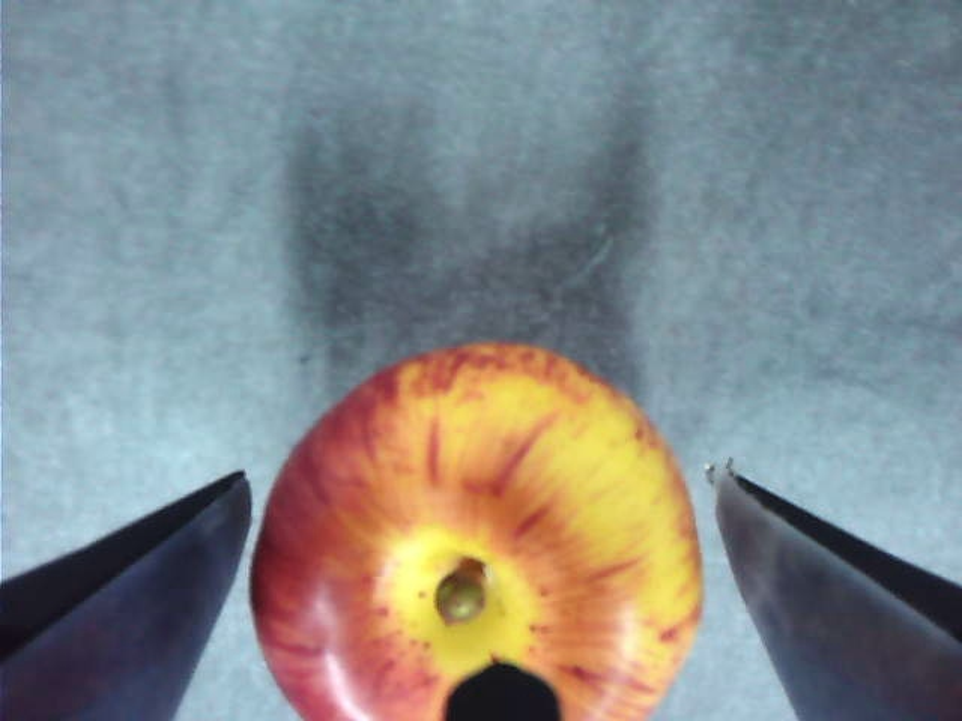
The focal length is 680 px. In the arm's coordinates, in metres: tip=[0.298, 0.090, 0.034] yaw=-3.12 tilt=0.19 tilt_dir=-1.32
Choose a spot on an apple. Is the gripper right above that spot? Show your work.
Apple: at (478, 526)
Where the gripper would land: (492, 489)
Offset right in the image ≈ -0.001 m
Offset up in the image ≈ 0.009 m (as if seen from straight overhead; perspective puts the point's pixel below the landing spot)
Image right, in the arm's axes = (cos(yaw), sin(yaw)) = (cos(-3.12), sin(-3.12)) = (-1.000, -0.022)
Image up, in the arm's axes = (-sin(yaw), cos(yaw)) = (0.022, -1.000)
Move = offset right · image right + offset up · image up = -0.001 · (-1.000, -0.022) + 0.009 · (0.022, -1.000) = (0.001, -0.009) m
New position = tip + move = (0.298, 0.090) + (0.001, -0.009) = (0.299, 0.081) m
Distance to move = √(0.001² + (-0.009)²) = 0.009 m
Lined up (within 0.02 m)? 0.009 < 0.02, so yes
